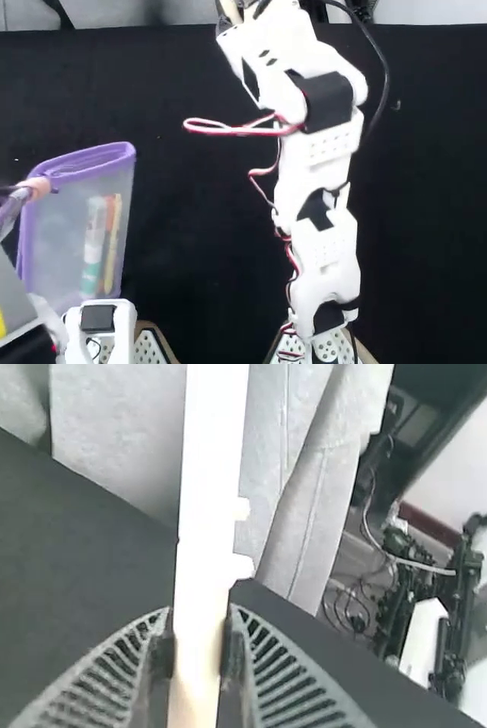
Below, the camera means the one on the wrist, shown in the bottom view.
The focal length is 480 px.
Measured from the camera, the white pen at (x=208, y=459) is 113 mm away.
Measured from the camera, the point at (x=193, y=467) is 114 mm away.
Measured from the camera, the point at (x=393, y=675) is 457 mm away.
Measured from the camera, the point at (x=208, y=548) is 119 mm away.
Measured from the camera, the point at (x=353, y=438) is 479 mm away.
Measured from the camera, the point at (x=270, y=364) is 438 mm away.
